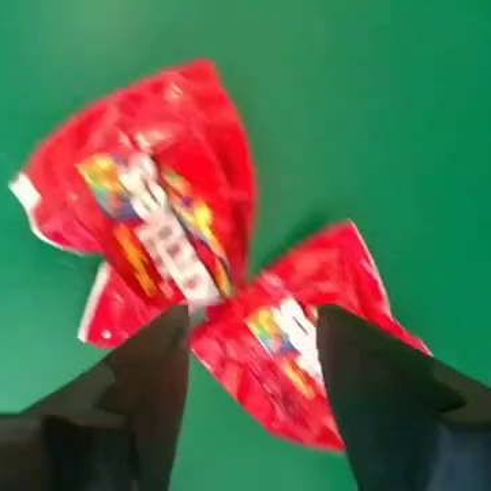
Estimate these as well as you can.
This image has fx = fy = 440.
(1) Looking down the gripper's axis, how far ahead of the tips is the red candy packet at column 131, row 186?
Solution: 0.020 meters
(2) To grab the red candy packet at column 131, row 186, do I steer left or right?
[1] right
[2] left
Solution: 2
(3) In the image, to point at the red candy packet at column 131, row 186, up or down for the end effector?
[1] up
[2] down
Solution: 1
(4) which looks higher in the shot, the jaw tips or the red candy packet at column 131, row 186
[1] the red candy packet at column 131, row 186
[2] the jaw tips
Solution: 1
